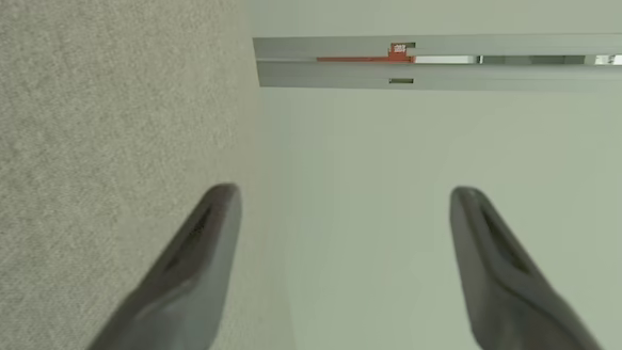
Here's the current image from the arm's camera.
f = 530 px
depth to the surface at [521, 286] (millimeters): 83
the surface at [327, 251] camera range (millimeters): 937
viewer distance to the surface at [123, 164] (millimeters): 222
lens-to-surface at [302, 64] distance (millimeters): 763
estimated depth of the surface at [43, 292] (millimeters): 180
the surface at [327, 251] ↔ the surface at [43, 292] distance (millimeters): 773
the surface at [229, 112] depth estimate (millimeters): 344
the surface at [551, 113] depth value (millimeters): 738
